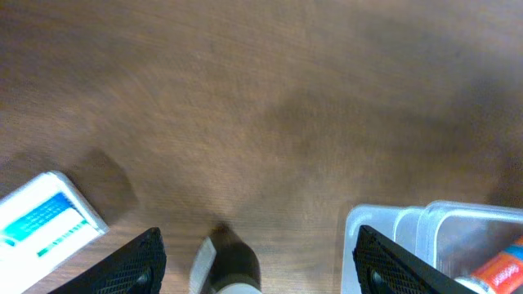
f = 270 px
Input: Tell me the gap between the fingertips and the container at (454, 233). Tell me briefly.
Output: That's about 289 millimeters.
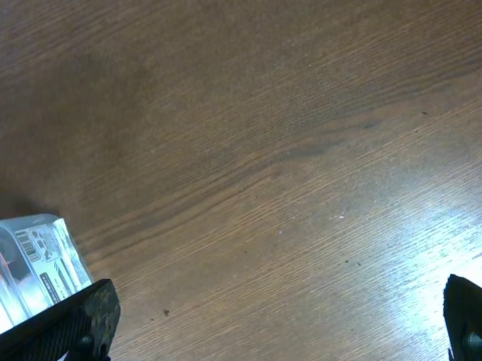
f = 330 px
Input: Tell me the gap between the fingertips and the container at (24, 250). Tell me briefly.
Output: That's about 199 millimeters.
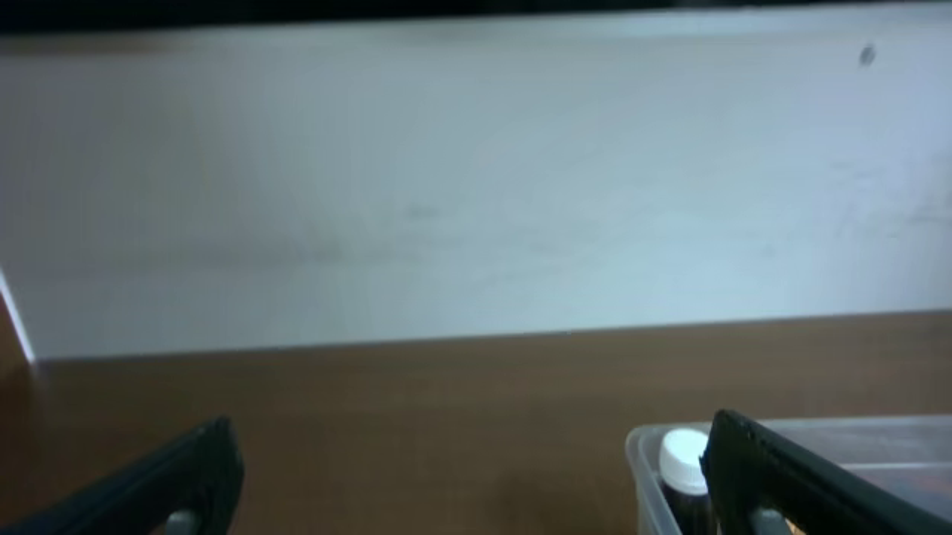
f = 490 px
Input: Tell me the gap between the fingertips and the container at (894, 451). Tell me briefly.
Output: That's about 345 millimeters.
